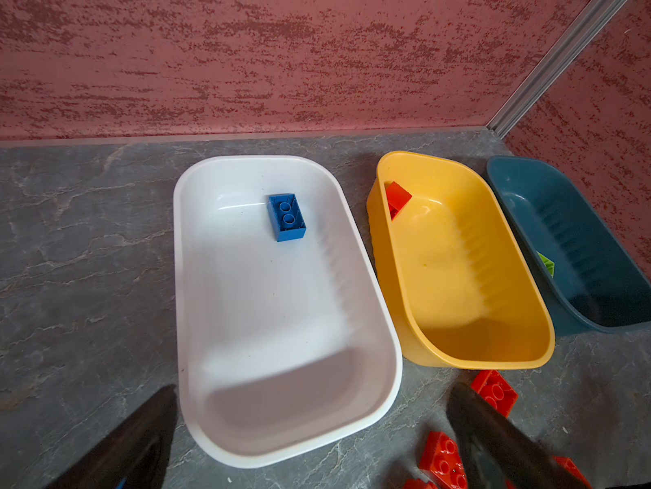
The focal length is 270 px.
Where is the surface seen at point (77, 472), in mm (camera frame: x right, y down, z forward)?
(-55, 48, 59)

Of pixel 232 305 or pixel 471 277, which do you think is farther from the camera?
pixel 471 277

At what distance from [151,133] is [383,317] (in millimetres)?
373

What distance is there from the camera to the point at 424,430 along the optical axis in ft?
0.867

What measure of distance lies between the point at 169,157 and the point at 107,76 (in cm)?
9.7

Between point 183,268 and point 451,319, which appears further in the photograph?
point 451,319

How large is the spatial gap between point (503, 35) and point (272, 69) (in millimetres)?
382

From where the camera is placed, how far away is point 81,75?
0.928 feet

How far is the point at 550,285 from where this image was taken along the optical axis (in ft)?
1.031

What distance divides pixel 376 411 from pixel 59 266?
300 millimetres

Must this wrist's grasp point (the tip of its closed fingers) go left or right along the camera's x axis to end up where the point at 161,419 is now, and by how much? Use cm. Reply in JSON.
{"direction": "left", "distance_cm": 4.6}

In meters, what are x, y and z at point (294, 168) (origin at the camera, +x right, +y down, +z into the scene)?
(-0.036, -0.079, 0.304)

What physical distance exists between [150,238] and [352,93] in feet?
1.135

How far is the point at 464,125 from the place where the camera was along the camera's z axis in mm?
617

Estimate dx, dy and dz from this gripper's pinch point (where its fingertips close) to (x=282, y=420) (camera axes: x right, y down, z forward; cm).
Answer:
(-3.1, 8.9, 13.8)

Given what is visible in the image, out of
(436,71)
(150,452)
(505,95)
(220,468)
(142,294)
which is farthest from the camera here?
(505,95)

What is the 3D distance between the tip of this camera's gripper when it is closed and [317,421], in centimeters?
17.0

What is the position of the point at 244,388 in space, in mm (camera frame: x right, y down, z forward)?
(-70, 116, 235)

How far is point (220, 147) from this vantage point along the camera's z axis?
0.365m

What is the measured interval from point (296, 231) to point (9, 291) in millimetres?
256

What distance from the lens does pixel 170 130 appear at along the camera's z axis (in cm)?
37.1

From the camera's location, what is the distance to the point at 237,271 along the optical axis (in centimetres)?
28.3

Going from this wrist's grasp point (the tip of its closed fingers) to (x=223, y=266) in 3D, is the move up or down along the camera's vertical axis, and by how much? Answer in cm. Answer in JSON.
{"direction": "up", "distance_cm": 2.9}

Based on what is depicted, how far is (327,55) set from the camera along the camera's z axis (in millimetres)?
365

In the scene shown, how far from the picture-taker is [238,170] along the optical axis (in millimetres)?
286

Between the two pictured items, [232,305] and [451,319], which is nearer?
[232,305]

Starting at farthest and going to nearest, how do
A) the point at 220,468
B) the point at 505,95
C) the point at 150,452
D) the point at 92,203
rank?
1. the point at 505,95
2. the point at 92,203
3. the point at 220,468
4. the point at 150,452
